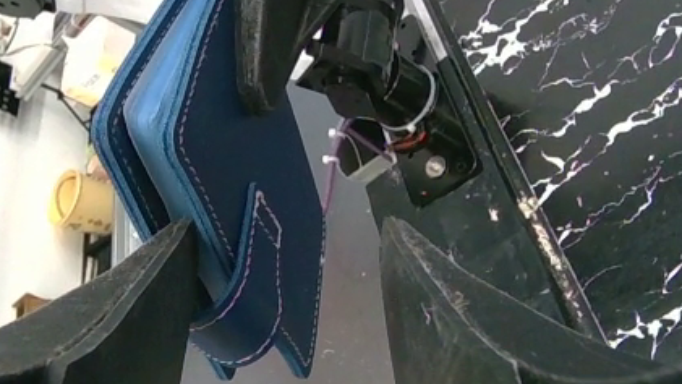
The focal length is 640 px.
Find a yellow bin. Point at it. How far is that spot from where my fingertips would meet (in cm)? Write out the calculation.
Where the fingertips would meet: pixel (287, 232), depth ≈ 14.9 cm
Yellow bin: pixel (83, 201), depth ≈ 255.1 cm
Forward = object depth - fingertip depth = 255.1 - 14.9 = 240.2 cm
Right of the fingertips ≈ -84.5 cm
Down from the fingertips ≈ 19.8 cm
Distance = √(forward² + right² + down²) = √(240.2² + (-84.5)² + 19.8²) = 255.4 cm
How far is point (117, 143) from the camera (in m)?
0.12
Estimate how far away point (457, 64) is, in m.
0.57
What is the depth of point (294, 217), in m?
0.19
